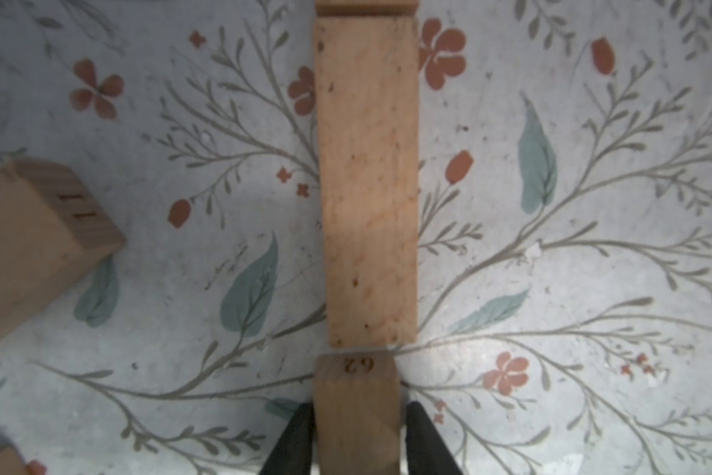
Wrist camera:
**How far must the end effector travel sideways and vertically to aim directly at the plain tan block located at <367, 84>?
(a) right by 0 cm, then down by 9 cm (b) right by 0 cm, then up by 9 cm**
(b) right by 0 cm, then up by 9 cm

**How far must the fingertips go to be at the slanted tan block located at <355, 382>?
(a) 2 cm (b) 1 cm**
(a) 2 cm

